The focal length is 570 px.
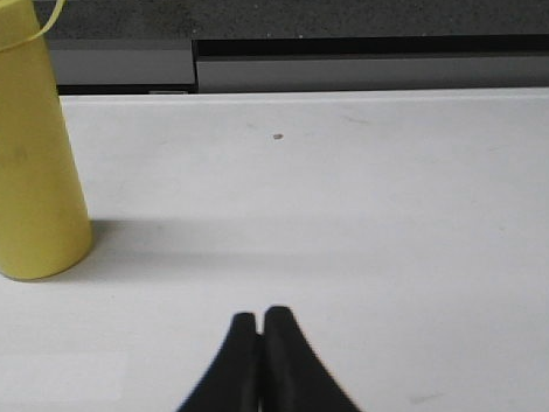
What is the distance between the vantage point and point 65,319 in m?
0.33

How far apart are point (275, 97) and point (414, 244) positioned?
24.6cm

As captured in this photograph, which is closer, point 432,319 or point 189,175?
point 432,319

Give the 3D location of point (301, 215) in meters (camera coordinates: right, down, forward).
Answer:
(0.019, 0.007, 0.404)

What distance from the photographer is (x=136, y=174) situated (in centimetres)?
45.2

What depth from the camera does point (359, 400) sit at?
280 millimetres

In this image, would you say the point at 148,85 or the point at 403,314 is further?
the point at 148,85

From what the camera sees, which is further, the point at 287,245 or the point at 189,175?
the point at 189,175

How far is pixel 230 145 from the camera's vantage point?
488 mm

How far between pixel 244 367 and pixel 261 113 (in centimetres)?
46.0

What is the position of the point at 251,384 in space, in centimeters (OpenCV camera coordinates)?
(-0.3, 2.6, 8.5)

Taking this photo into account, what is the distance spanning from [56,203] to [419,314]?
216 millimetres

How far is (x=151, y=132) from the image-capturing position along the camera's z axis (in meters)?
0.51

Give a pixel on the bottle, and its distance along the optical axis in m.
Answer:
[0, 123], 0.289 m

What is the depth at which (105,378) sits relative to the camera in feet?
0.96

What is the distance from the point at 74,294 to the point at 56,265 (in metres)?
0.02

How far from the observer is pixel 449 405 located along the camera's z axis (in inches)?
10.93

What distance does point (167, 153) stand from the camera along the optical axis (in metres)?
0.48
